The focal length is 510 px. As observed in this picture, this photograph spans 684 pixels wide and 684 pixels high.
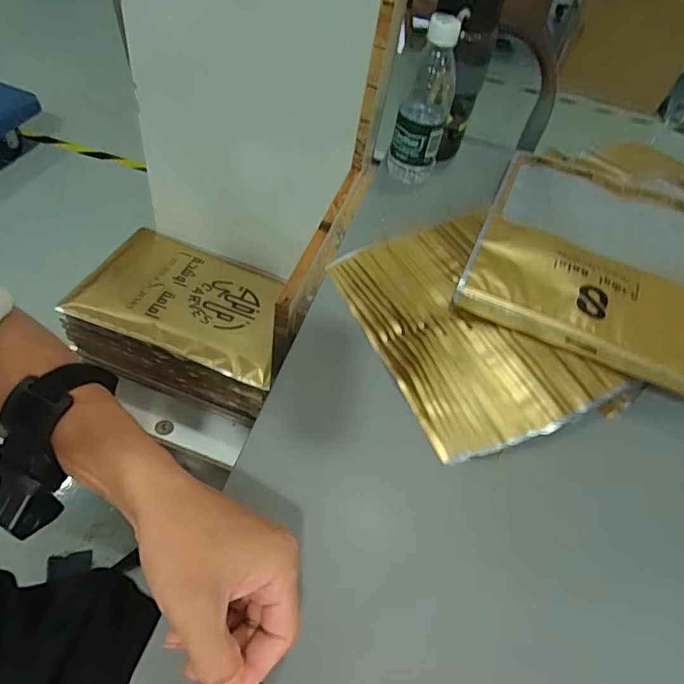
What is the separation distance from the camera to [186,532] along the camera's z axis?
10.49 inches

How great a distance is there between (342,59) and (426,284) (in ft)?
1.78

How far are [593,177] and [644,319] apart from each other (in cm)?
26.8

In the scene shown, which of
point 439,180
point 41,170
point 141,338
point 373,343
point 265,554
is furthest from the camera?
point 41,170

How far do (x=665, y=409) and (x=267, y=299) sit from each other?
576 millimetres

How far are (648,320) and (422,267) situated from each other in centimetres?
21.9

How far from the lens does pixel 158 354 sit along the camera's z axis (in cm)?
75.1

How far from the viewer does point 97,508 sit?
98.9 centimetres

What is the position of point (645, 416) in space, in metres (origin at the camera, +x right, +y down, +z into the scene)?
(0.280, 0.069, 0.469)

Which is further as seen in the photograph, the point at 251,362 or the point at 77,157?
the point at 77,157

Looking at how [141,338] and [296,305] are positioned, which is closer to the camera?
[296,305]

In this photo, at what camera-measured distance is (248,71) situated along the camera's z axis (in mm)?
913

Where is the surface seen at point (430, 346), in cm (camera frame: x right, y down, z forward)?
(7.9, 0.4, 45.7)

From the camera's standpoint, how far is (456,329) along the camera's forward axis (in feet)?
1.53

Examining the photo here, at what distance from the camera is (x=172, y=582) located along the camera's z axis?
25.3cm

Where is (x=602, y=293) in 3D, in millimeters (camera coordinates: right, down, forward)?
(255, -47, 501)

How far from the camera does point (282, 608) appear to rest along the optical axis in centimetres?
27.6

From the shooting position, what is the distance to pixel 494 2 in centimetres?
54.9

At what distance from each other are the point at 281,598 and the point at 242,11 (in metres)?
0.84

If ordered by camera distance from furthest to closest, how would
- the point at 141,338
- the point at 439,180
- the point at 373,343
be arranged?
the point at 141,338 > the point at 439,180 > the point at 373,343

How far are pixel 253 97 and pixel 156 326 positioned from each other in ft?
1.65

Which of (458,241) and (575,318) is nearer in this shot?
(575,318)

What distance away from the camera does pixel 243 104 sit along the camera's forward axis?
997 mm
